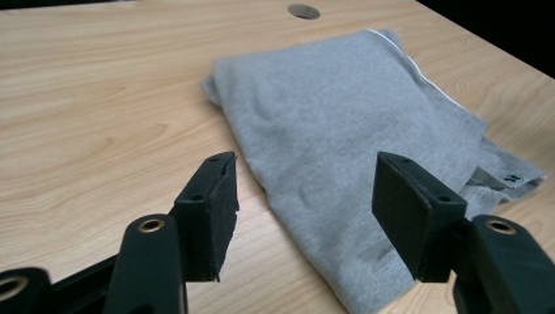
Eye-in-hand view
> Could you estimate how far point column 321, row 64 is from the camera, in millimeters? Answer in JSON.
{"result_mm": 276}
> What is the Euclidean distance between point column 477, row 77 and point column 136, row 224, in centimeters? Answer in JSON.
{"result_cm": 45}
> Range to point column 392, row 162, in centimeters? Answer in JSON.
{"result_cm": 9}
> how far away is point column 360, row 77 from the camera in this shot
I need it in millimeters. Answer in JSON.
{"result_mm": 269}
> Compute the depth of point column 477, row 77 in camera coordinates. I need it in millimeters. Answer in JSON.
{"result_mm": 374}
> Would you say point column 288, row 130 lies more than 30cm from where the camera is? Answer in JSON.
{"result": false}
